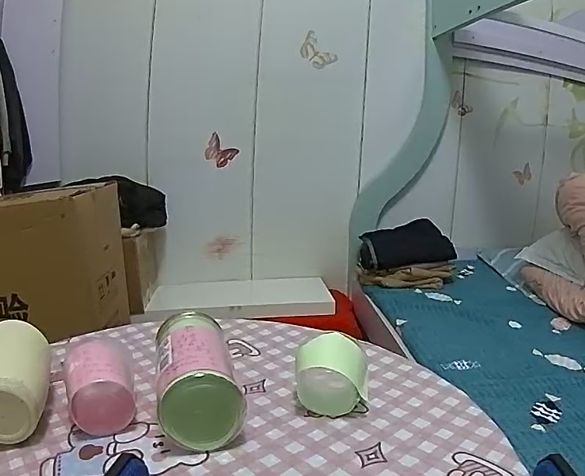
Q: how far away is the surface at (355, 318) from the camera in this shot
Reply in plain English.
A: The surface at (355, 318) appears at a camera distance of 5.6 ft.
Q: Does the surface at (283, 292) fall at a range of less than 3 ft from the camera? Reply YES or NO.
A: NO.
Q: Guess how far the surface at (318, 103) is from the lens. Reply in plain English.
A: From the lens, the surface at (318, 103) is about 5.7 ft away.
